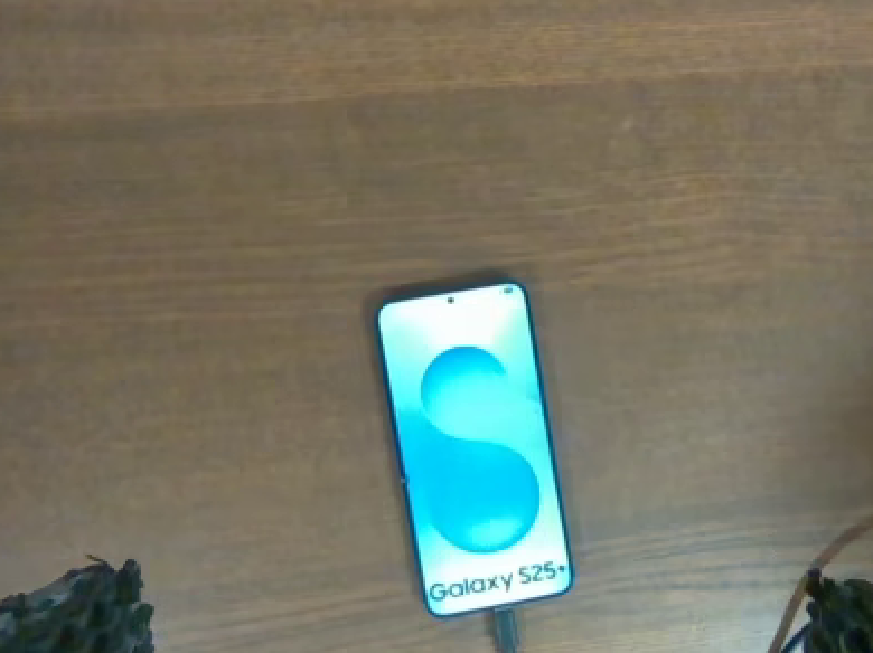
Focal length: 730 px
aligned with the phone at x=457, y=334 within 4 centimetres? Yes or no? no
What is the projected distance from the fingertips to the phone along the approach direction (centimeters)? A rough figure will do. Say it as you would aloud. twenty-five centimetres
